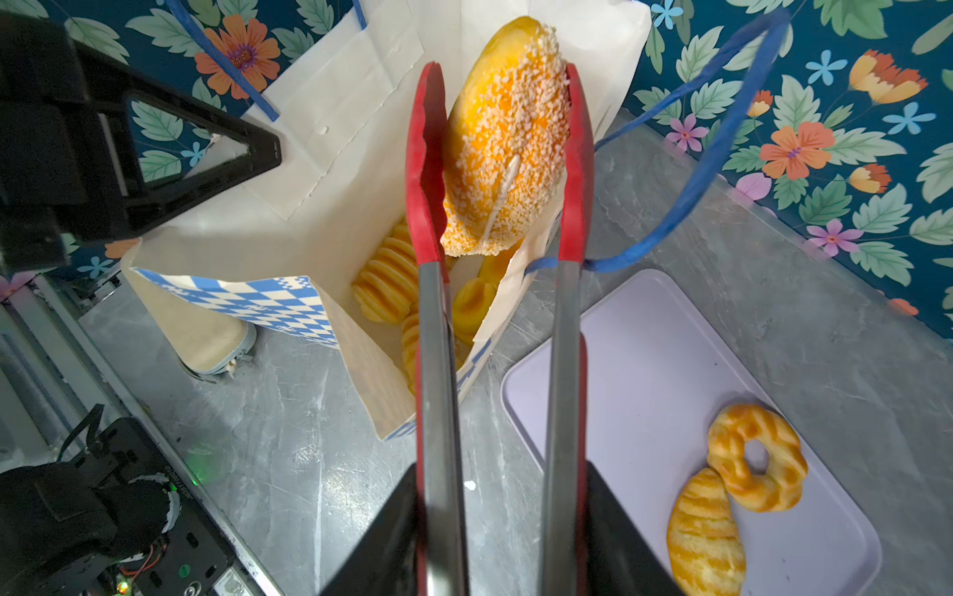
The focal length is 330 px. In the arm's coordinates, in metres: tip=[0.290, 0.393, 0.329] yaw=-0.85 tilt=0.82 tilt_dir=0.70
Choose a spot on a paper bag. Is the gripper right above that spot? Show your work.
Paper bag: at (268, 299)
Going straight down, the gripper lands at: (488, 435)
Offset right in the picture ≈ -0.108 m
Offset up in the picture ≈ 0.066 m
Picture right, in the arm's axes = (cos(yaw), sin(yaw)) = (cos(-0.85), sin(-0.85)) = (0.660, -0.751)
Picture up, in the arm's axes = (-sin(yaw), cos(yaw)) = (0.751, 0.660)
Move = offset right · picture right + offset up · picture up = -0.108 · (0.660, -0.751) + 0.066 · (0.751, 0.660) = (-0.022, 0.125) m
New position = tip + move = (0.290, 0.393) + (-0.022, 0.125) = (0.268, 0.518) m
Distance to move = √((-0.022)² + 0.125²) = 0.127 m
Lined up (within 0.02 m)? 0.127 ≥ 0.02, so no
